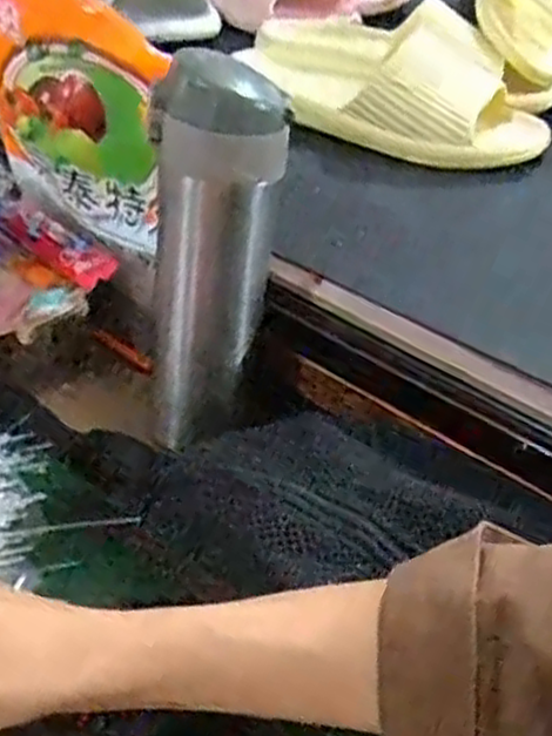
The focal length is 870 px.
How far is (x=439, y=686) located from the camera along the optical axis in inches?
11.45

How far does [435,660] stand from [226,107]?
0.275 metres

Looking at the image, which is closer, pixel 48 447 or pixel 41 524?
pixel 41 524

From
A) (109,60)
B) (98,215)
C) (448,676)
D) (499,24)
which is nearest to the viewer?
(448,676)

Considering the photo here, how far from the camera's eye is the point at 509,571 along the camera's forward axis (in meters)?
0.306

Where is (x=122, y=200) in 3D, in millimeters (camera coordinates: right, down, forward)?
(-94, -104, 559)

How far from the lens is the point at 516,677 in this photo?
283mm

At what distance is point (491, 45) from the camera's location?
27.73 inches

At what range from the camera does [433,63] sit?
0.680 meters

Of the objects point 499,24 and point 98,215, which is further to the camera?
point 499,24

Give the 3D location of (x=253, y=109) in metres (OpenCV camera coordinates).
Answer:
(-0.010, -0.125, 0.435)

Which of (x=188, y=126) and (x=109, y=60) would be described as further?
(x=109, y=60)

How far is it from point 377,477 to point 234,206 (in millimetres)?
176

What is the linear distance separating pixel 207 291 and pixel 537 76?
38.2 cm

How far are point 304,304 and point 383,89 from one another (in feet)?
0.650

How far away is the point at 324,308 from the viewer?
51.6 centimetres

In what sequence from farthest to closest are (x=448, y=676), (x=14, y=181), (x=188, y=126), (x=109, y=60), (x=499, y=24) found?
1. (x=499, y=24)
2. (x=14, y=181)
3. (x=109, y=60)
4. (x=188, y=126)
5. (x=448, y=676)

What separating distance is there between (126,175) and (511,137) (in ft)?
0.930

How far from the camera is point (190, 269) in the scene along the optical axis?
1.598 feet

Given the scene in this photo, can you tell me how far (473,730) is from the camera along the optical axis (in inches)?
11.26

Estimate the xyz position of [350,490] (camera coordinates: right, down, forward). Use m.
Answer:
(0.045, 0.073, 0.514)

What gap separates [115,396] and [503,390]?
0.953 ft

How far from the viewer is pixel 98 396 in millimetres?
622
